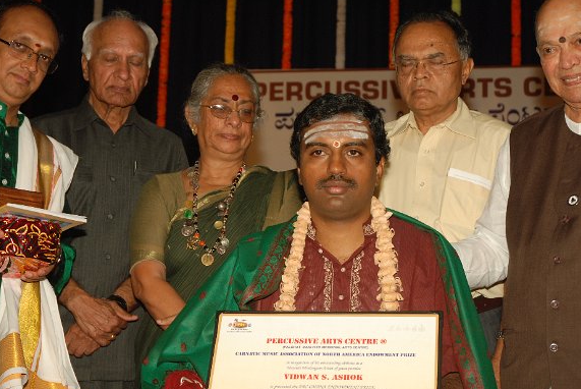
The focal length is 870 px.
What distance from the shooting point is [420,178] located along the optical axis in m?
3.65

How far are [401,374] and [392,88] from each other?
15.6ft

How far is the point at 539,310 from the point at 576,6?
1.01 meters

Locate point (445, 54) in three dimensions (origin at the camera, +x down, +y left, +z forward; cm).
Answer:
(-60, -66, 371)

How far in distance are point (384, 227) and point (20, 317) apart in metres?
1.34

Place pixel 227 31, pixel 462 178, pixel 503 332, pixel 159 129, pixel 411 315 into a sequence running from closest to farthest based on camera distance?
pixel 411 315, pixel 503 332, pixel 462 178, pixel 159 129, pixel 227 31

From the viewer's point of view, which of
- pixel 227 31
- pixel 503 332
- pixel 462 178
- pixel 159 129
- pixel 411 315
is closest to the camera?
pixel 411 315

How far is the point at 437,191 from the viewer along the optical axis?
358 cm

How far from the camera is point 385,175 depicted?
3.79 meters

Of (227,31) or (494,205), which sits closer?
(494,205)

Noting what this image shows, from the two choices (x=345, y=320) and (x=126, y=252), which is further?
(x=126, y=252)

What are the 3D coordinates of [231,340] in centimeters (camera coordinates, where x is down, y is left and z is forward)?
(43, 17, 256)

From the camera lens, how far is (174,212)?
11.7ft

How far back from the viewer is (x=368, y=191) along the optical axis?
2.96 meters

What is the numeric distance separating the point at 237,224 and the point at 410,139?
87cm

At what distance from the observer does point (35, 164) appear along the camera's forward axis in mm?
3369

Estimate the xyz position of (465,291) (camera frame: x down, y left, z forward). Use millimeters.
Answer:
(311, -561, 2799)

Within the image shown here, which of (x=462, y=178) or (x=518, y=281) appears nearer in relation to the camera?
(x=518, y=281)

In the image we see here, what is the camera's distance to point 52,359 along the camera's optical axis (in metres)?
3.21

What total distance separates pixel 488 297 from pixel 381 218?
725mm

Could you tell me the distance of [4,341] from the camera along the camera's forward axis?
3028 millimetres

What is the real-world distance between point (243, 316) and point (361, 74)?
4704 mm

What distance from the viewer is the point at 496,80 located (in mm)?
6765
